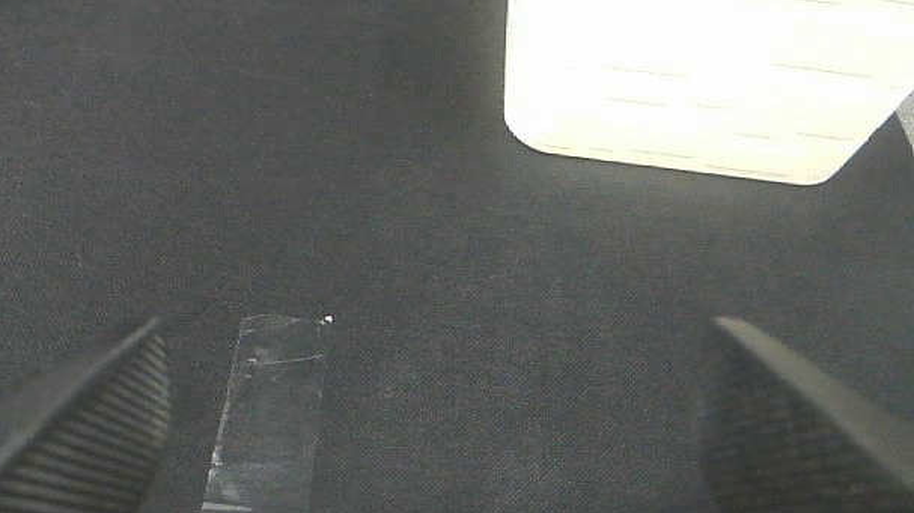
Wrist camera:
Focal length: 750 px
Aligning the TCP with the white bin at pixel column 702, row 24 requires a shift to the right.
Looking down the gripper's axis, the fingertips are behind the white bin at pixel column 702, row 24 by 268 mm.
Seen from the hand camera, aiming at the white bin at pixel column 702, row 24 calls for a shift up.
